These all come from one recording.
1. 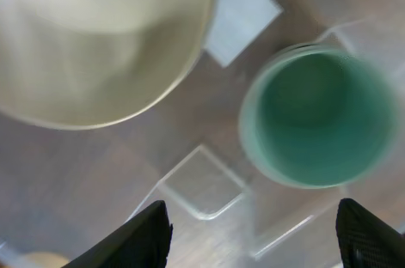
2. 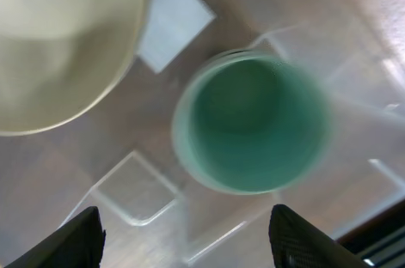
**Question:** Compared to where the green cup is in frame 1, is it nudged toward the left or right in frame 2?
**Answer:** left

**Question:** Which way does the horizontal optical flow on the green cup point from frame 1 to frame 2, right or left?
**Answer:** left

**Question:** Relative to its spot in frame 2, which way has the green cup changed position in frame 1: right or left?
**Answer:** right

